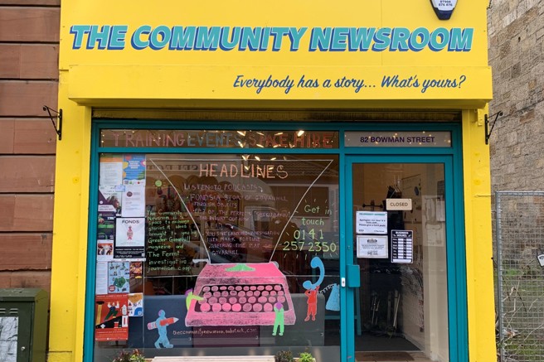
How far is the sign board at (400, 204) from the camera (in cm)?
460.2
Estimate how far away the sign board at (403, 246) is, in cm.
457.8
